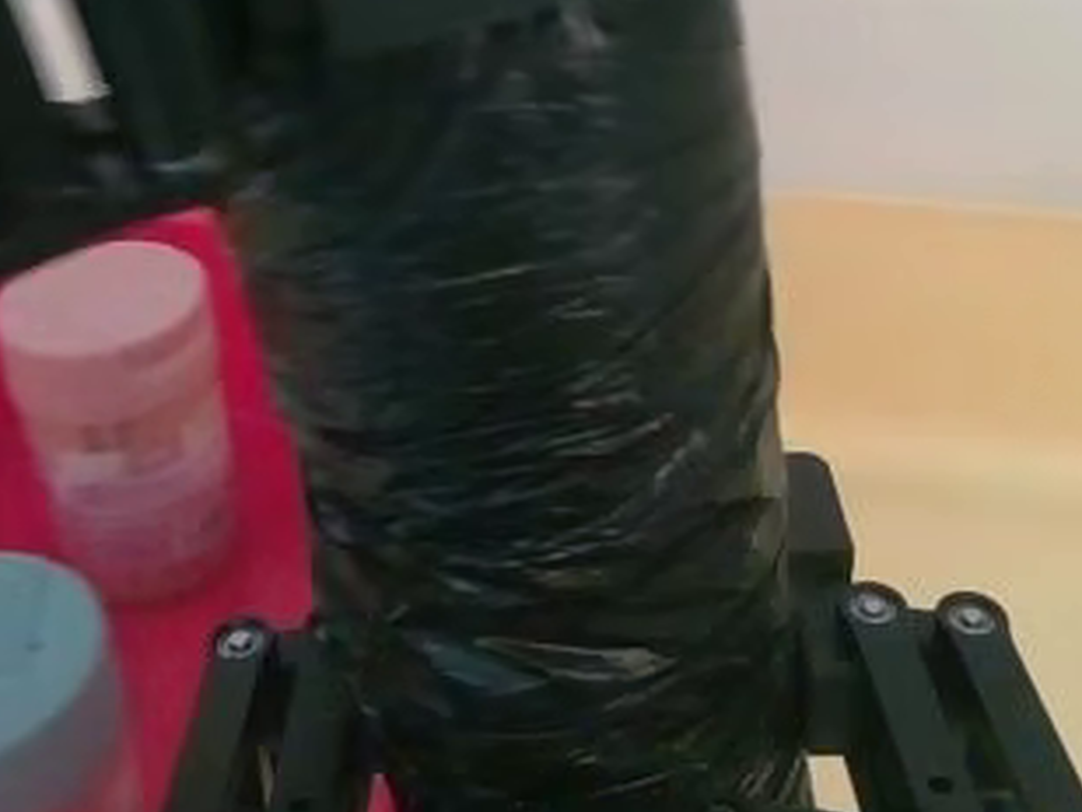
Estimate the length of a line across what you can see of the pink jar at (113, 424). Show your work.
True size: about 4.6 cm
Opposite edges: (29, 440), (221, 404)
Size in the image = sqrt((221 - 29)^2 + (440 - 404)^2) = 195 px
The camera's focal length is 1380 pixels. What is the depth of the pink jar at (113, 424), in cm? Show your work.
Distance = focal length * true size / size in the image = 1380 * 4.6 / 195 = 32.6 cm
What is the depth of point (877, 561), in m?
0.370
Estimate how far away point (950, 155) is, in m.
0.437
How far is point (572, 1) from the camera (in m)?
0.091
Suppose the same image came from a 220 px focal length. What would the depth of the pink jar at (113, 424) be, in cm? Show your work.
Distance = focal length * true size / size in the image = 220 * 4.6 / 195 = 5.2 cm
